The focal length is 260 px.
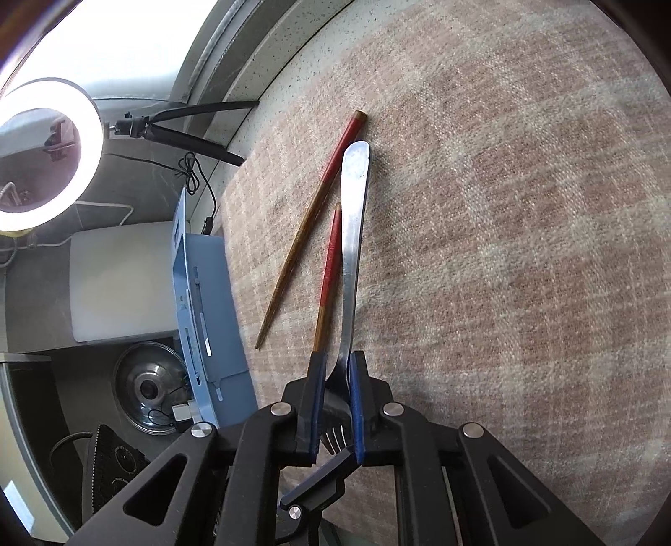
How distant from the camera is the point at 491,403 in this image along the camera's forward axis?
0.293 feet

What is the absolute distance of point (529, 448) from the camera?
0.073 metres

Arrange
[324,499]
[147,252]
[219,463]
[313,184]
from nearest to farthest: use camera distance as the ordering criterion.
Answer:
[219,463]
[324,499]
[313,184]
[147,252]

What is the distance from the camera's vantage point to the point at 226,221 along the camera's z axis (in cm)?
27.3

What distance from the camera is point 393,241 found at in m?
0.120

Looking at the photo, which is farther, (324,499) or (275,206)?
(275,206)

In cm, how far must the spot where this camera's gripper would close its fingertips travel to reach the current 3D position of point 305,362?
6.5

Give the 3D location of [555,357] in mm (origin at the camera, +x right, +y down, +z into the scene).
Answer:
(81, 24, 69)

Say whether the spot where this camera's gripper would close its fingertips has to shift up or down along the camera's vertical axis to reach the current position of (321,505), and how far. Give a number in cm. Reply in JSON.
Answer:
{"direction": "down", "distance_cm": 6.5}

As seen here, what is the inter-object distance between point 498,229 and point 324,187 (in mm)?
101

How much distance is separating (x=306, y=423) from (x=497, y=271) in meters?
0.086

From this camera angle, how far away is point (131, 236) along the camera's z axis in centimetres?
48.1

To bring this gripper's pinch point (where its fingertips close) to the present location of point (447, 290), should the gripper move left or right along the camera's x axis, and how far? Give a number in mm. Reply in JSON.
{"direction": "right", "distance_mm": 45}

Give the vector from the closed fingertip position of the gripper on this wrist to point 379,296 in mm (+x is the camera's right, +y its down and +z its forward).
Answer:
(20, -34, 1)

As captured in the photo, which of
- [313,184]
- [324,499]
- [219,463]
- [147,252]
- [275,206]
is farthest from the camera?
[147,252]

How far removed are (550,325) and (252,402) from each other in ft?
0.994

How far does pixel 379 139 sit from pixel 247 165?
0.519 ft

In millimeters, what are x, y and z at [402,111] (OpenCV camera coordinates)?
(32, -88, 102)

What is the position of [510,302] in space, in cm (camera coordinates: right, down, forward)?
(6.5, 0.4, 8.2)

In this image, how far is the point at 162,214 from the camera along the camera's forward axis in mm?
520

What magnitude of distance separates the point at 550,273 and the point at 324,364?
0.099 metres

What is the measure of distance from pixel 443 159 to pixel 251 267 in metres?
0.191

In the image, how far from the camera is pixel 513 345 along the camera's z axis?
0.269ft

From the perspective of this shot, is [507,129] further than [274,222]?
No

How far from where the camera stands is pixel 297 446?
0.217 ft

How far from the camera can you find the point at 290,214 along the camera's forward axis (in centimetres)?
18.1
